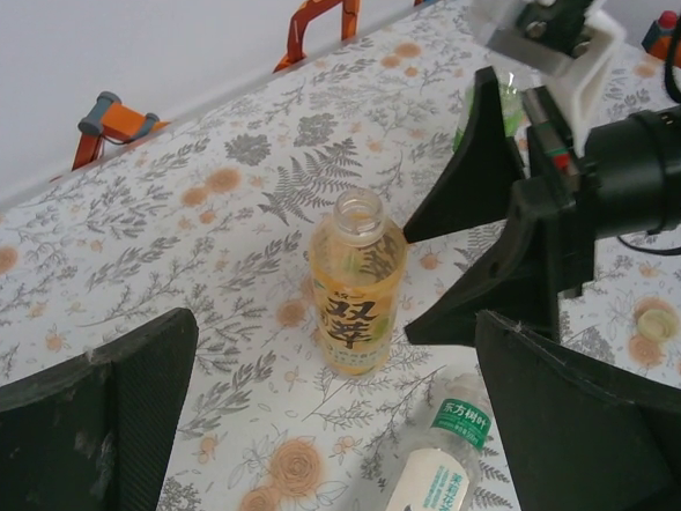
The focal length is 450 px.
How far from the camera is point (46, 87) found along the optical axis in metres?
0.517

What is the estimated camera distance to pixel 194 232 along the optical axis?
1.664 ft

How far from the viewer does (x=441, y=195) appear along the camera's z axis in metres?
0.298

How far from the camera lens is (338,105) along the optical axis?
0.626 m

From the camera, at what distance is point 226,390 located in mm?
407

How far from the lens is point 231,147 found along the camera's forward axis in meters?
0.585

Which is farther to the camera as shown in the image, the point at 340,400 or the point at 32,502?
the point at 340,400

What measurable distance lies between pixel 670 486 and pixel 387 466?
1.101 feet

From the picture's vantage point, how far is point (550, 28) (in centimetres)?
16.9

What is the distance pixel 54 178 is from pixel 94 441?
61.1 centimetres

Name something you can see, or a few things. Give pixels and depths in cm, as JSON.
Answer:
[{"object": "bottle", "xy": [356, 282], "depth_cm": 26.8}]

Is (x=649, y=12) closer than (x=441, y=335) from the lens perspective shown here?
No

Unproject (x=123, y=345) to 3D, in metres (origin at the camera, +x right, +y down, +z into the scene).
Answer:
(-0.054, 0.022, 0.111)

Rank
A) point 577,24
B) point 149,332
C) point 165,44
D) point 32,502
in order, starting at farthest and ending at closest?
1. point 165,44
2. point 577,24
3. point 149,332
4. point 32,502

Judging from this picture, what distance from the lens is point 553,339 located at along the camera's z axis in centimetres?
22.0

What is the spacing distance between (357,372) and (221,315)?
0.152 meters

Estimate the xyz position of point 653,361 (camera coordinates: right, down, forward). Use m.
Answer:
(0.285, 0.096, 0.414)

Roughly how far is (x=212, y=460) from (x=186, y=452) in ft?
0.078
